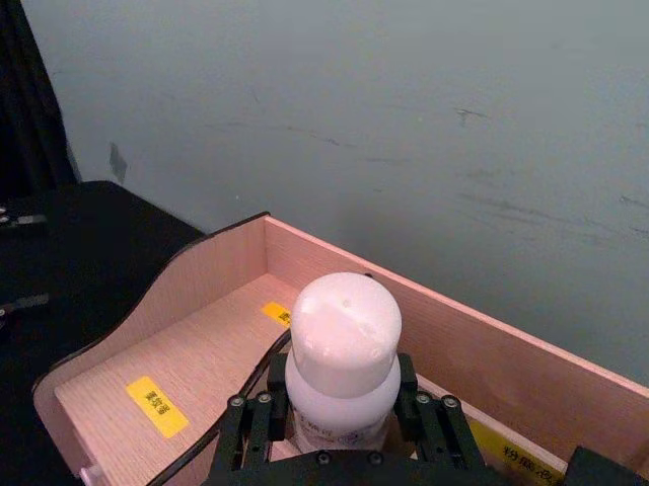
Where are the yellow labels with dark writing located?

The yellow labels are stuck on the light wooden tray.

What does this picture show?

A black gripper is around a white bottle with a pale pinkish cap, above a wooden tray with yellow labels, on a black surface near a scuffed grey wall.

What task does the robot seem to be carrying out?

It seems to be picking up or placing a bottle at the labelled wooden tray.

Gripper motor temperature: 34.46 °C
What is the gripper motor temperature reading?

34.46 °C

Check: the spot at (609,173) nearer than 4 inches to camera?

no

